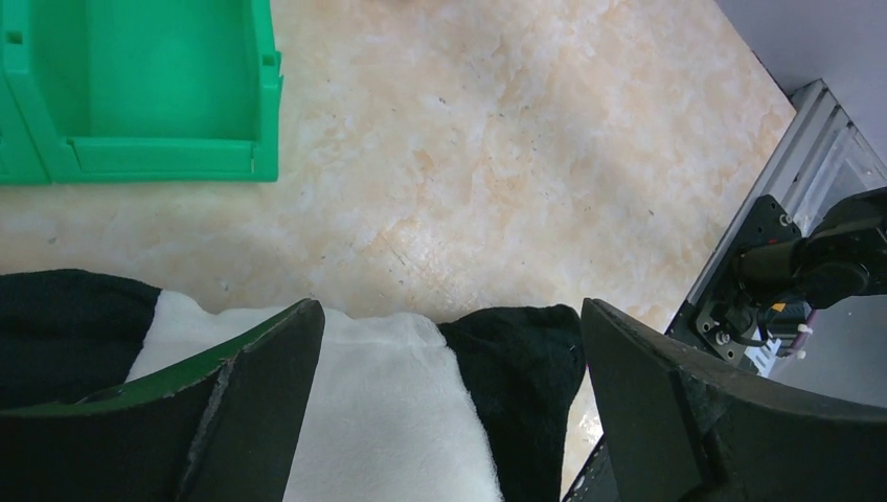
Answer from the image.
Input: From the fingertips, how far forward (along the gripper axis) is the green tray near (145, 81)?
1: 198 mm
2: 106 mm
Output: 1
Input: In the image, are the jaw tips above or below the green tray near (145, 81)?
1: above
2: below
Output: 2
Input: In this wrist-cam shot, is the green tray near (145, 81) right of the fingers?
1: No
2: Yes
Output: 1
